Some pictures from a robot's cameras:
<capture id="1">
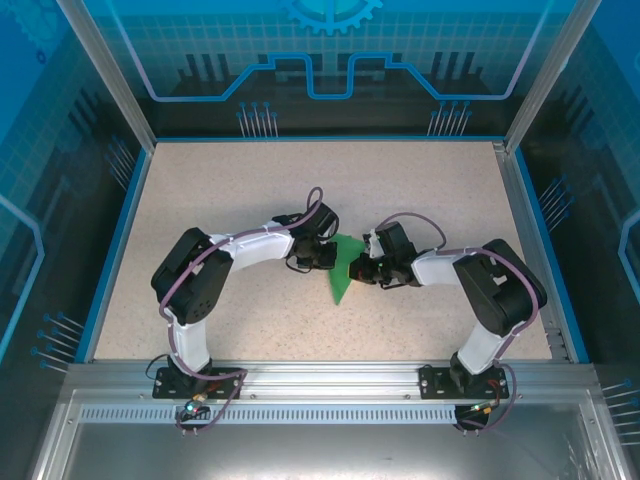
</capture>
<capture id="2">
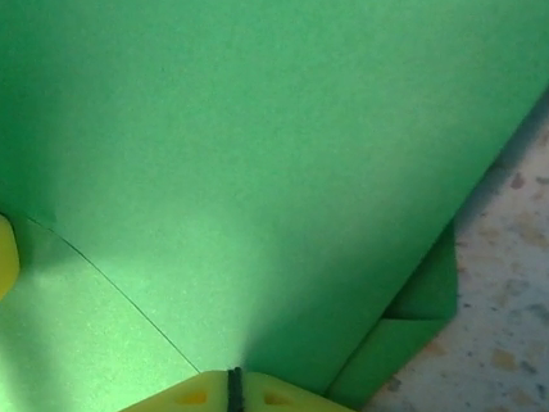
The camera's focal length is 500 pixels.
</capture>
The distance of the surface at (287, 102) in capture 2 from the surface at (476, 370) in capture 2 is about five centimetres.
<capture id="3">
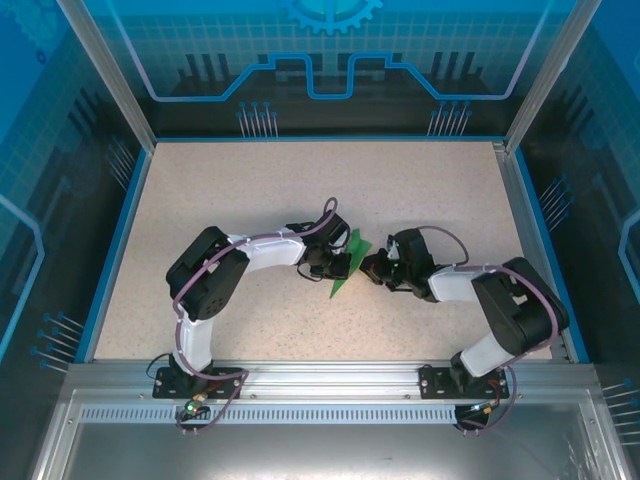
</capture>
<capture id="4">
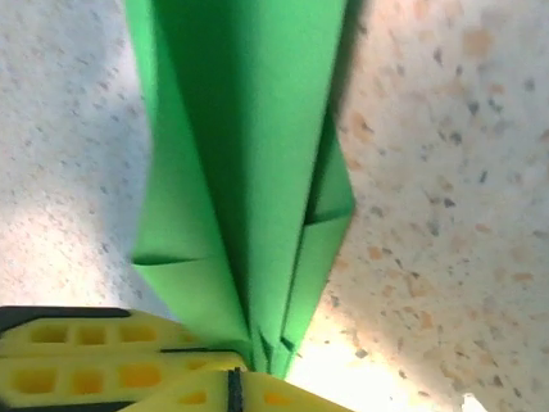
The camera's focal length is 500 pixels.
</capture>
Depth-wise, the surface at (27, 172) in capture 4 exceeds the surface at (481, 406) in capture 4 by eighteen centimetres.
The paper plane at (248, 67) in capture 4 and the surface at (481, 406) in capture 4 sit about eight centimetres from each other.
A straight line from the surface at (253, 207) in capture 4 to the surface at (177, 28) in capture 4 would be four centimetres long.
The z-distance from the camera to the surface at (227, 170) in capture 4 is twelve centimetres.
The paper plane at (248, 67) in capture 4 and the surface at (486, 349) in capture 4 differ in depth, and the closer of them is the surface at (486, 349) in capture 4.
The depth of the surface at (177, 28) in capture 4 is eleven centimetres.
